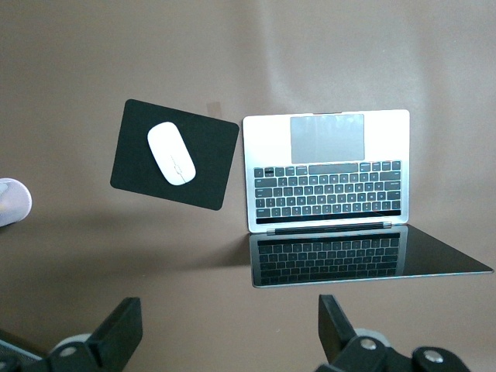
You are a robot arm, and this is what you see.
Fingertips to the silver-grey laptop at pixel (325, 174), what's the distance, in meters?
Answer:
0.420 meters
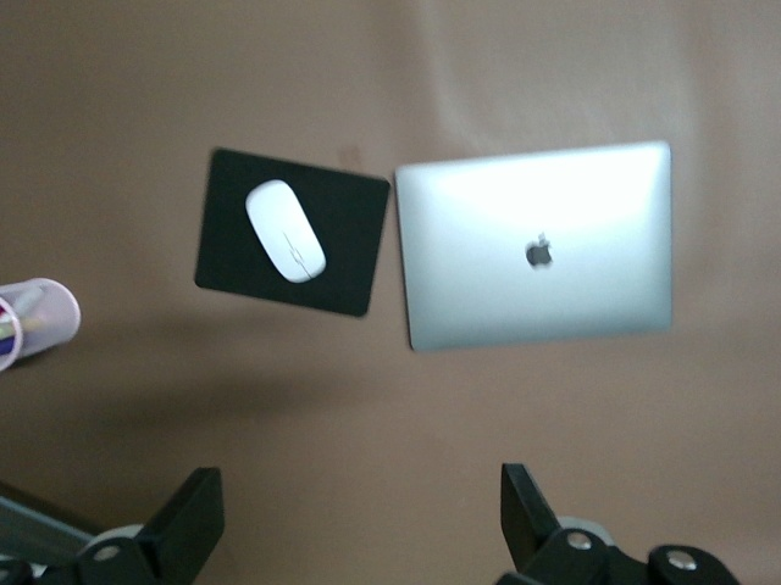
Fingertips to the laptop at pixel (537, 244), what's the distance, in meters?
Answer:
0.424 meters
